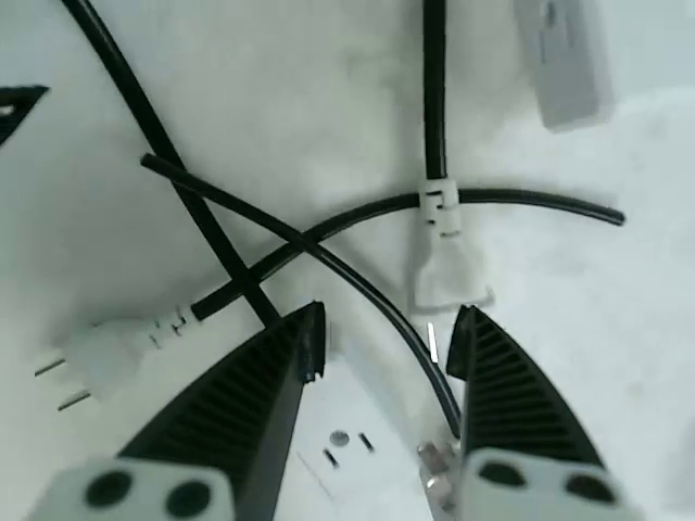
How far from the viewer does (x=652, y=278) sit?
14.0 centimetres

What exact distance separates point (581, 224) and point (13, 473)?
0.650ft

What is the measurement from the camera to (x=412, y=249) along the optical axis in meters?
0.137

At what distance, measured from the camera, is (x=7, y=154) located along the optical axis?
12.9 cm

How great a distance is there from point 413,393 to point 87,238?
4.13 inches

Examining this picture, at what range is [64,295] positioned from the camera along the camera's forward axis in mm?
142

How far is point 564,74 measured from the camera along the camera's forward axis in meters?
0.103

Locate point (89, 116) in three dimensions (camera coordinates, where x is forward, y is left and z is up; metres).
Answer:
(0.126, 0.069, 0.037)

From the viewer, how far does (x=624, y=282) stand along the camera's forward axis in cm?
14.1

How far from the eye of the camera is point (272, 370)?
105 millimetres

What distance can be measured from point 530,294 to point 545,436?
63 millimetres

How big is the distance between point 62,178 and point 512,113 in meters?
0.119

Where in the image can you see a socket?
(345, 437)

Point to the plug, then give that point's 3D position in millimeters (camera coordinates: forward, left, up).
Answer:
(445,272), at (139, -25, -3)

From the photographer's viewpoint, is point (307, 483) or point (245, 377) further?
point (307, 483)

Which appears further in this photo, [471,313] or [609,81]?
[471,313]

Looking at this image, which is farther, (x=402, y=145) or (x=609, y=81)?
(x=402, y=145)

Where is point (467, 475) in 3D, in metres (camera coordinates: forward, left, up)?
(0.075, -0.017, -0.033)

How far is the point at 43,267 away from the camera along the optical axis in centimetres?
13.9
